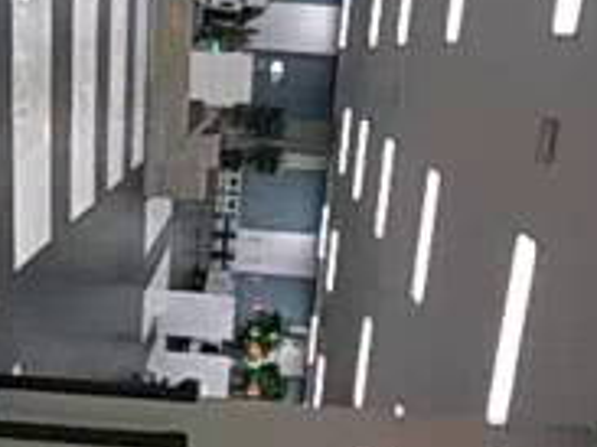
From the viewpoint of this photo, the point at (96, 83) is 4.4 m away.
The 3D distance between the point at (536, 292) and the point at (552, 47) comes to 1.4 m.
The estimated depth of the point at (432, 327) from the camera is 6.2 m.
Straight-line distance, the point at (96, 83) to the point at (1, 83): 1.6 m.
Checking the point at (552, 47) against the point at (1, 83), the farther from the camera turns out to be the point at (552, 47).
